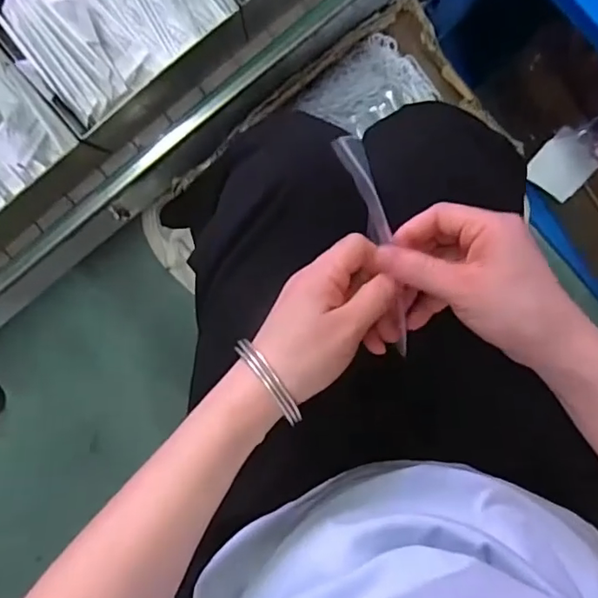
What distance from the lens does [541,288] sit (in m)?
0.297

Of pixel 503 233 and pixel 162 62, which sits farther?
pixel 162 62

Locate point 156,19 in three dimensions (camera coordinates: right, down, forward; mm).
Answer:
(-108, -213, 416)

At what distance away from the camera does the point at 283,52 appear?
1.570 ft

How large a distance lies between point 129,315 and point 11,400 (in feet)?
0.699

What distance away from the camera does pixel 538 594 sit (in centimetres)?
28.8

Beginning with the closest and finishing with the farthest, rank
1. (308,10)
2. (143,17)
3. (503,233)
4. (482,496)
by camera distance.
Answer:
(503,233) → (482,496) → (143,17) → (308,10)

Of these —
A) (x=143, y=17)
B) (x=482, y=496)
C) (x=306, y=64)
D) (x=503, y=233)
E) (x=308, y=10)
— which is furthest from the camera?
(x=306, y=64)

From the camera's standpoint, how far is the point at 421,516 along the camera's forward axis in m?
0.338

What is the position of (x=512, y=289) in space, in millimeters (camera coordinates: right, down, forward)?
(117, -5, 299)

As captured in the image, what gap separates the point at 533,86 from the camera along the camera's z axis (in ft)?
2.097

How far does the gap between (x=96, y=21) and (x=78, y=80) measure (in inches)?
1.78

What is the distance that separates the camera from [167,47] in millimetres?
417

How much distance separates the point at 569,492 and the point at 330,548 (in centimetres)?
20.5

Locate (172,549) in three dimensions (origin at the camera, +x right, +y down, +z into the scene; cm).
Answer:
(-7.0, 13.9, 30.2)

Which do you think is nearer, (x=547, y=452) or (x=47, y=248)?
(x=547, y=452)

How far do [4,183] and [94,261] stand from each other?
0.370 m

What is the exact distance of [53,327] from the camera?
78.7 centimetres

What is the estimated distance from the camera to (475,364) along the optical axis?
0.430 metres

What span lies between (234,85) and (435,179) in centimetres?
19.8

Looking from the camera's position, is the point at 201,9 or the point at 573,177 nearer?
the point at 201,9

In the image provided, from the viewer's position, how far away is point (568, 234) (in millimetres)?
772

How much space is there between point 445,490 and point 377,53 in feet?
1.724
